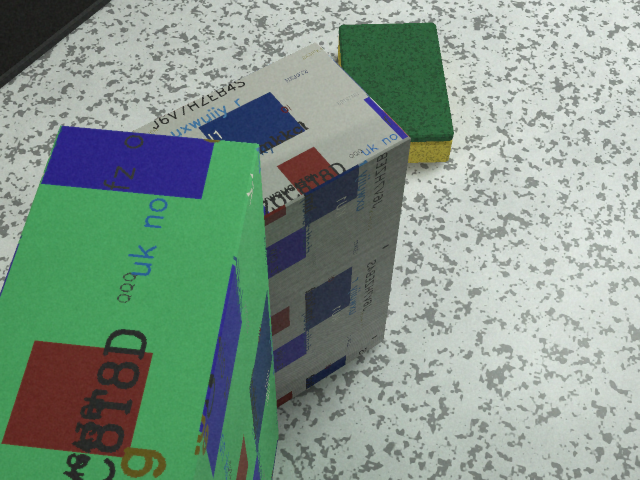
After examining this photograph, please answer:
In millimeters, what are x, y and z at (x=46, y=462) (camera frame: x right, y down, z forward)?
(-65, 53, 222)

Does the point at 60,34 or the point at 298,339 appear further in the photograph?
the point at 60,34

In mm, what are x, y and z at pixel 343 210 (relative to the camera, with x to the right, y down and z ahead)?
(9, -12, 366)

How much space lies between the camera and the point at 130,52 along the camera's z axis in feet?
2.000

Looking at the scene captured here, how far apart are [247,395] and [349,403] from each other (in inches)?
6.53

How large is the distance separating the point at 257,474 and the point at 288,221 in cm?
10.4

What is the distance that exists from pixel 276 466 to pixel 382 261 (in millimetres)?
115

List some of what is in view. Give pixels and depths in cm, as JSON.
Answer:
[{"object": "sponge", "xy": [403, 81], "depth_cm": 56.1}]

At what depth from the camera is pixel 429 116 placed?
0.546 metres

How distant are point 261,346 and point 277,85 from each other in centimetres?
10.5

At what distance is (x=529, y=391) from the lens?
475 mm

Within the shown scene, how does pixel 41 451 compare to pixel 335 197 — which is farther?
pixel 335 197

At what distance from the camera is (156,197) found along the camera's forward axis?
266mm

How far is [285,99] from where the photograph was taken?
0.367 meters

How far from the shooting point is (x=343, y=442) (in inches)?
18.06

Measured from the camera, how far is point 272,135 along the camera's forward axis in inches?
14.04

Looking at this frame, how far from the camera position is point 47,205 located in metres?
0.264

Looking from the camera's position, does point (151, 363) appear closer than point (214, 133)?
Yes
